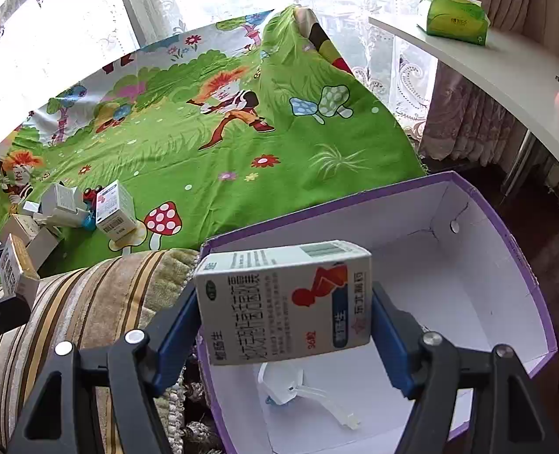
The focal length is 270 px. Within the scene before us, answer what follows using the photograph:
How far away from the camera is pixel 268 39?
1.467ft

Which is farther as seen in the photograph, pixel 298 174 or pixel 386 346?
pixel 298 174

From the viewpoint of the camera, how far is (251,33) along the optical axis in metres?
0.54

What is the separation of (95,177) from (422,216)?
0.55 meters

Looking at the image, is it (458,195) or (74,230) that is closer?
(458,195)

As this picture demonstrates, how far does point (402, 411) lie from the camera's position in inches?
8.89

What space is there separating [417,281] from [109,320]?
13.49 inches

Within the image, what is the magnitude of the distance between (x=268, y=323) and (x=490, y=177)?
4.154 feet

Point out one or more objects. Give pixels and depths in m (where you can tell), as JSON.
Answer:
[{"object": "white medicine box", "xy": [283, 300], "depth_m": 0.095}, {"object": "open purple box", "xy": [517, 255]}]

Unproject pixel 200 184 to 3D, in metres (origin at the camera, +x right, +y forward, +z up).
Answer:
(-0.103, 0.338, 0.055)

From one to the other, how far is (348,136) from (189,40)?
55.2 cm

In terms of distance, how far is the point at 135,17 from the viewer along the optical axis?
502 millimetres

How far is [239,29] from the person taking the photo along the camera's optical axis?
1.809 ft

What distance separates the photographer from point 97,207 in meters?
0.29

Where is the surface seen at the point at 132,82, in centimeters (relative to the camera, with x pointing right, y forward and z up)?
(-39.5, 56.4, 37.5)

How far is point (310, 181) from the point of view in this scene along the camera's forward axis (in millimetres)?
302

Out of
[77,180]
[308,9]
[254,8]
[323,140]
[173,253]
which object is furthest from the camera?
[254,8]

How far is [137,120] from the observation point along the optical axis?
522 mm
